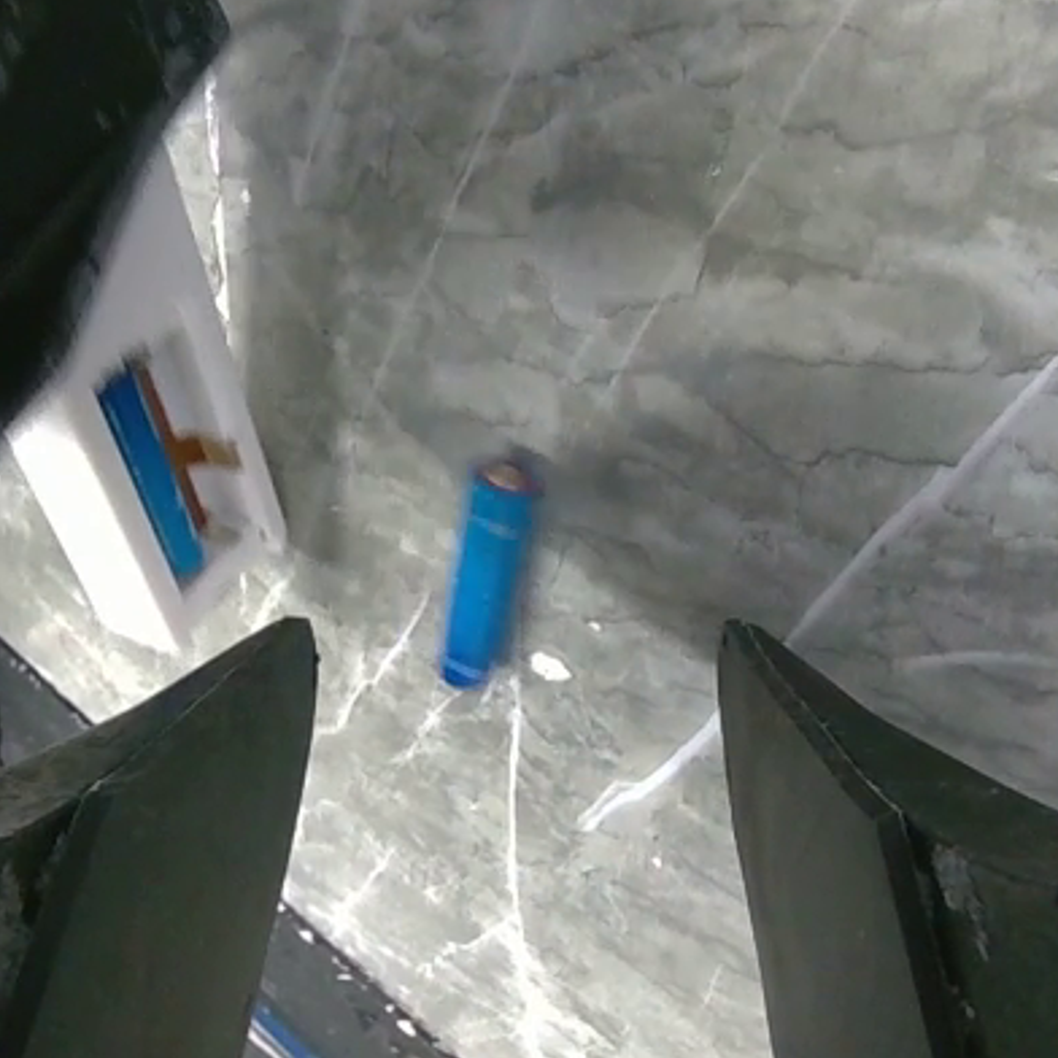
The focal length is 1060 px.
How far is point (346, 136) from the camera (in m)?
0.164
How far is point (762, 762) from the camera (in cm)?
11.8
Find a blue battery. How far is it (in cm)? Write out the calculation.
Location: (497, 530)
Opposite edges: (456, 564), (523, 577)
Size in the image = sqrt((523 - 456)^2 + (577 - 564)^2) = 68 px
Physical size ≈ 1.1 cm
Distance from the camera = focal length * physical size / size in the image = 1060 * 1.1 / 68 = 17.1 cm
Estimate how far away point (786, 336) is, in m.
0.128
